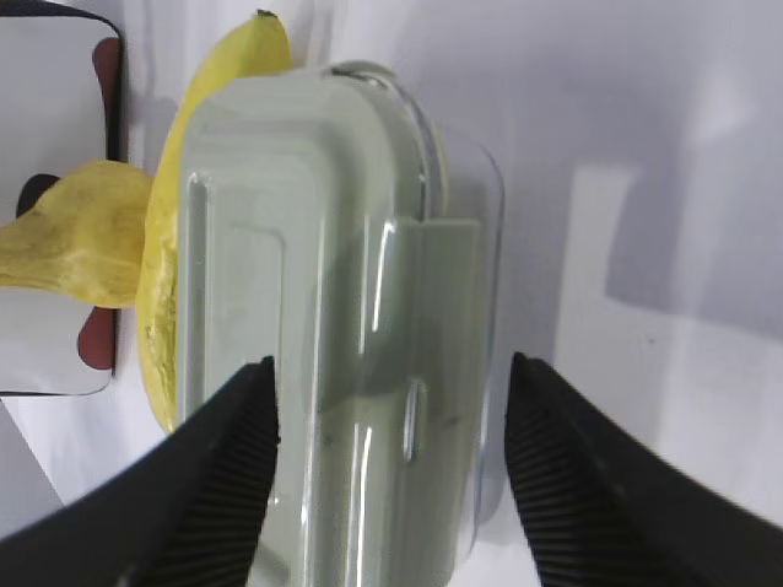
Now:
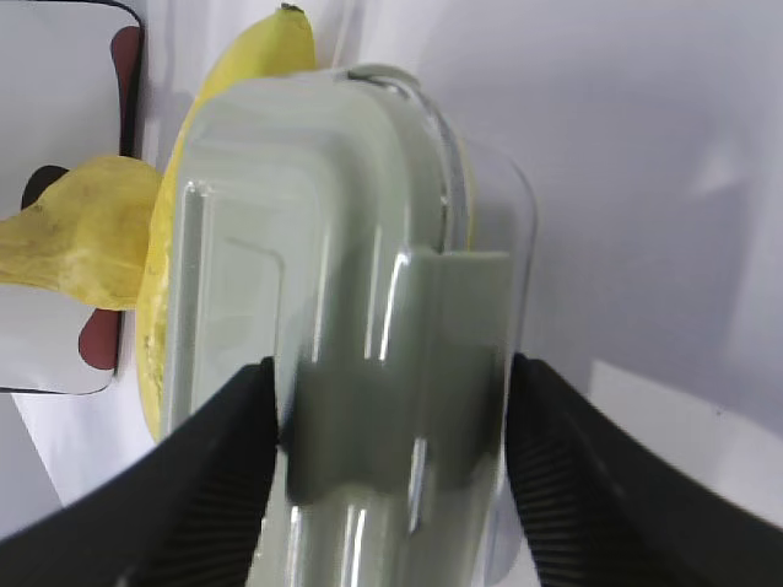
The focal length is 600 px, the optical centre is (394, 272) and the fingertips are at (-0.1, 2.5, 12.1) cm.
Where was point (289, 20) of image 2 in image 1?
[264, 24]
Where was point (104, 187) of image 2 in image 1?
[98, 190]
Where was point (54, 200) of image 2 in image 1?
[52, 205]
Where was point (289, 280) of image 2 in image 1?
[290, 255]
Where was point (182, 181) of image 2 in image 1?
[185, 173]
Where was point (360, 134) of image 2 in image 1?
[347, 123]
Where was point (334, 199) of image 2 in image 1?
[327, 180]
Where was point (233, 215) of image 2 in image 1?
[235, 201]
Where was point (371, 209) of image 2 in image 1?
[360, 187]
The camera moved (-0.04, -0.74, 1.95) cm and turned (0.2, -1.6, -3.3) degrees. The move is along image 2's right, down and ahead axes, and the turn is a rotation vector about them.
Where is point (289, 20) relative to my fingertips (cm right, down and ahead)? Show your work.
In image 1: (264, 24)
Lens distortion: small
With the camera's turn undone = (264, 24) rotated by (-0.2, 1.6, 3.3) degrees = (296, 21)
Disparity in x = 296 - 289 = 7 px, too small to triangulate
Depth by eye ~ 19.8 cm
Right of the camera = (x - centre x) * depth / focal length = (289 - 394) * 19.8 / 600 = -3.5 cm
Down from the camera = (y - centre y) * depth / focal length = (20 - 272) * 19.8 / 600 = -8.3 cm
From the fingertips = (right, down, depth) - fingertips = (-3.5, -8.3, 19.8) - (-0.1, 2.5, 12.1) = (-3.4, -10.8, 7.7) cm
Between the fingers? no
